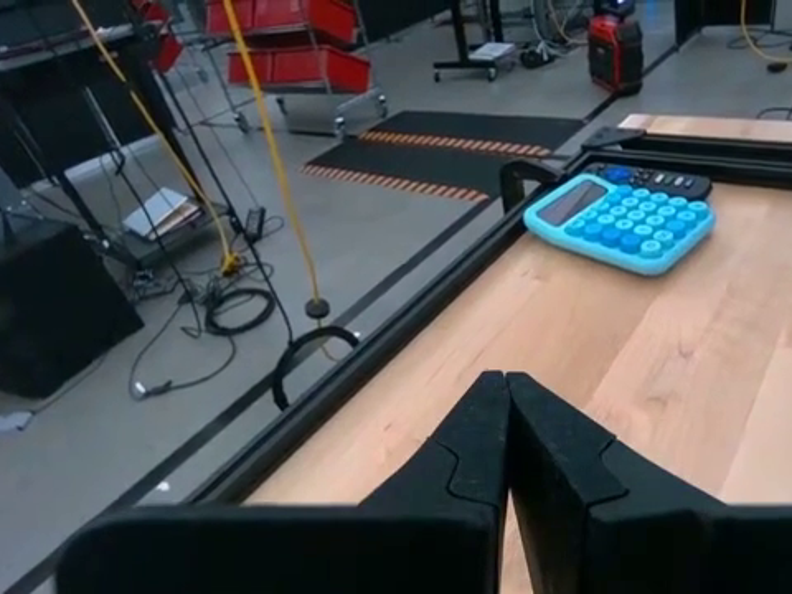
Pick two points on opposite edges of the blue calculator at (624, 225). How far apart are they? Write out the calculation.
Physical span ≈ 16.4 cm
Edge pixels: (528, 207), (700, 240)
Span in the image = √((700 − 528)² + (240 − 207)²) = 175 px
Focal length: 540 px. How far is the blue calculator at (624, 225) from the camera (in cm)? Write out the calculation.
Depth = focal length × physical span ÷ span in the image = 540 × 16.4 ÷ 175 = 50.6 cm
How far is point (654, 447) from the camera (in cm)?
32.6
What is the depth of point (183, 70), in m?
4.734
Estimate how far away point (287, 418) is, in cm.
37.9
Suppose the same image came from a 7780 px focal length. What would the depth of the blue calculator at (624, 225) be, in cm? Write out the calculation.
Depth = focal length × physical span ÷ span in the image = 7780 × 16.4 ÷ 175 = 729.1 cm
